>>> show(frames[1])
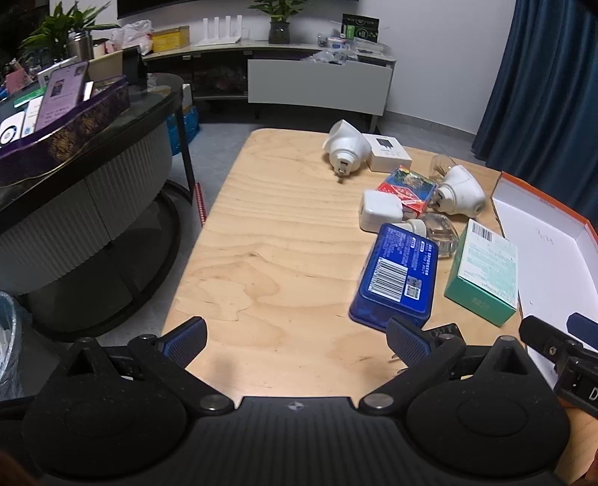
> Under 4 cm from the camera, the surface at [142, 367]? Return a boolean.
False
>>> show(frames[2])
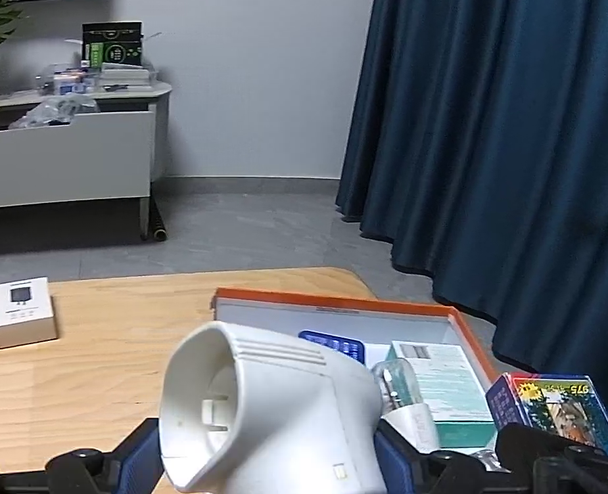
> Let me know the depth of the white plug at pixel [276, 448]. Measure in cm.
Around 11.0 cm.
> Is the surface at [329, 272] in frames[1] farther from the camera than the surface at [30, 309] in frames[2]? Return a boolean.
False
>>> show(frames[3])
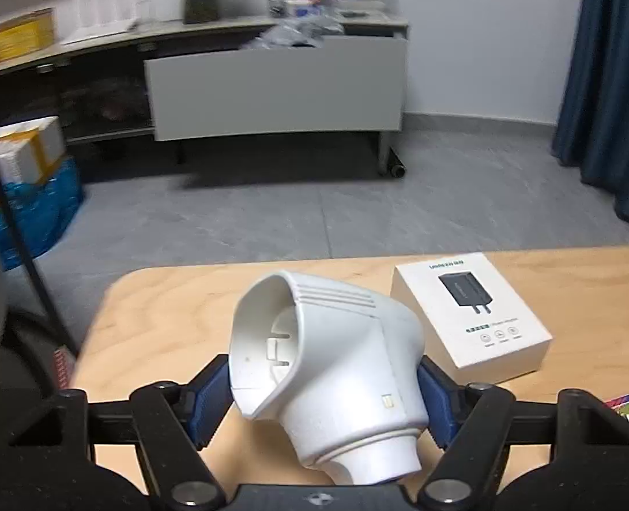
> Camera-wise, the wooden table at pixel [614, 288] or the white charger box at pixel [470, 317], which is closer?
The white charger box.
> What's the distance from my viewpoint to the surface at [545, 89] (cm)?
Around 140.9 cm.
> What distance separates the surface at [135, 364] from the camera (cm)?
Around 21.5 cm.
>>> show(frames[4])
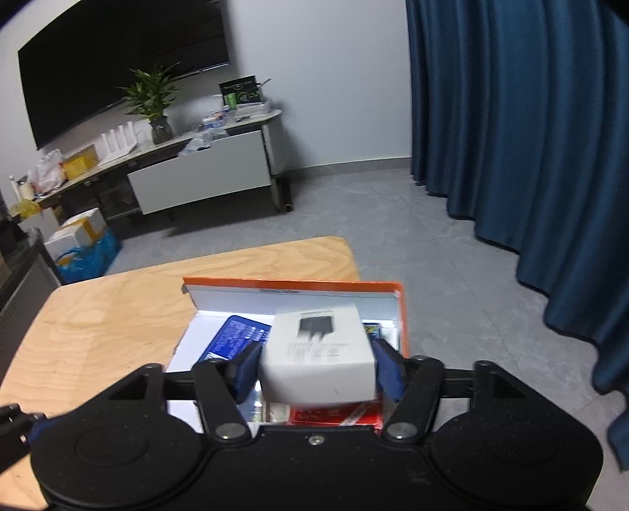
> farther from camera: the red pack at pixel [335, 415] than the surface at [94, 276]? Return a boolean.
False
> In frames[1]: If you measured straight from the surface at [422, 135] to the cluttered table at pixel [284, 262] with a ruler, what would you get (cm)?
Around 157.8 cm.
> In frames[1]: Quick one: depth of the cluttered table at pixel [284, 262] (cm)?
Around 24.3 cm.
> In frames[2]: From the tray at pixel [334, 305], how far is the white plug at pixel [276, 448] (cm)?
Around 32.7 cm.
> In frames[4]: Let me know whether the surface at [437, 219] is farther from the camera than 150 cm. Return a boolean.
False
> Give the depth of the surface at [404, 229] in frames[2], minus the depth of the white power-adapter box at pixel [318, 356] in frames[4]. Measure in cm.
134.9 cm.
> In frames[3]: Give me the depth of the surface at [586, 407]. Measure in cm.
Around 7.9 cm.
